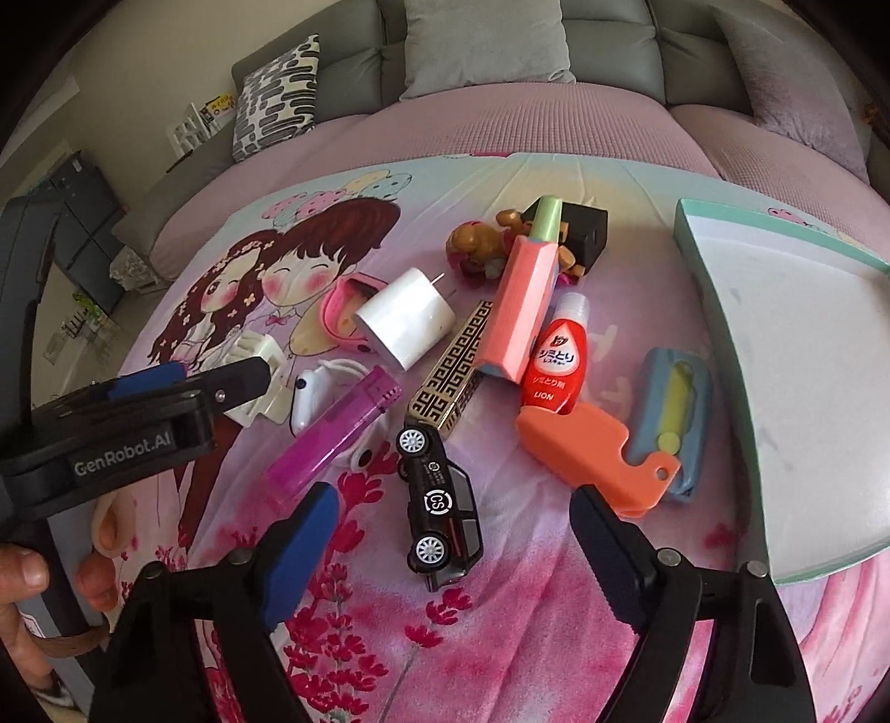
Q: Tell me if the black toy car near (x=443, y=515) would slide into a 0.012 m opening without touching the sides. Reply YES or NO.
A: NO.
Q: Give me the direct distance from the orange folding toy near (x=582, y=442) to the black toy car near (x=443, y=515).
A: 0.061 m.
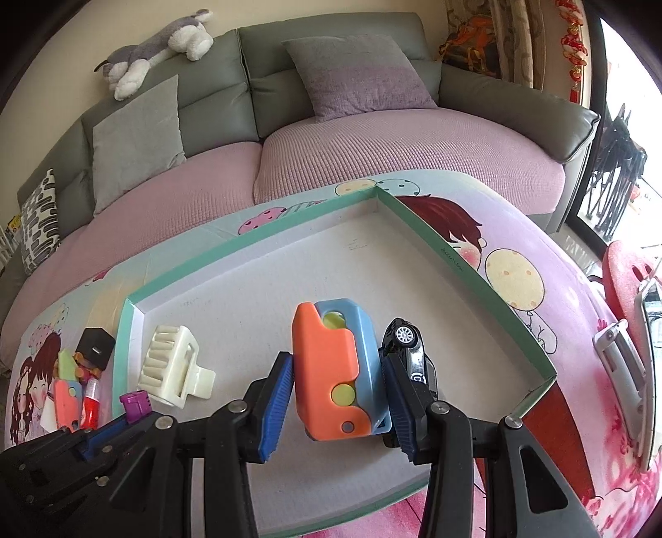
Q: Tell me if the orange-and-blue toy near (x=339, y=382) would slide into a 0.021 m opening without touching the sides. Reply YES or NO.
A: NO.
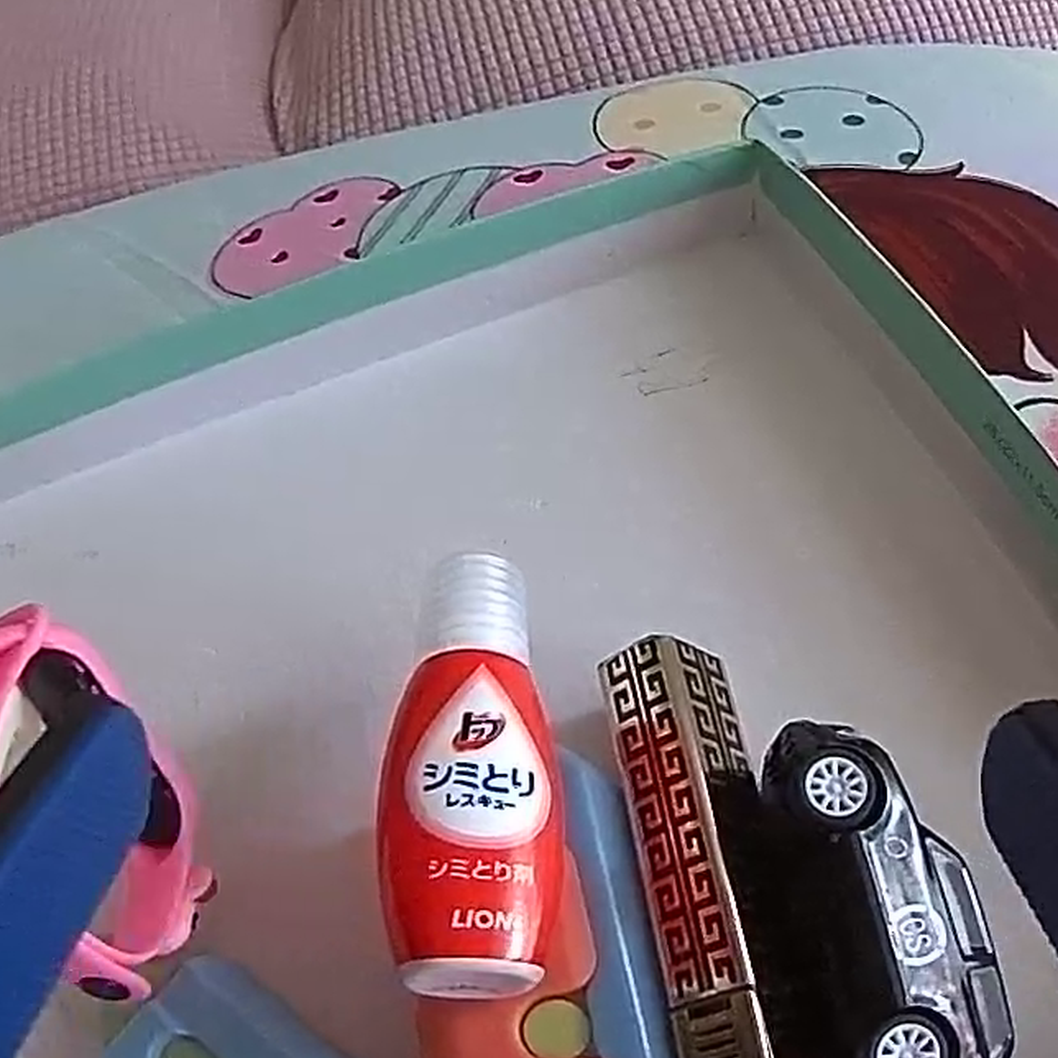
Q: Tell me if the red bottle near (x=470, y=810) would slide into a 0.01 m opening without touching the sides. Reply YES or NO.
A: NO.
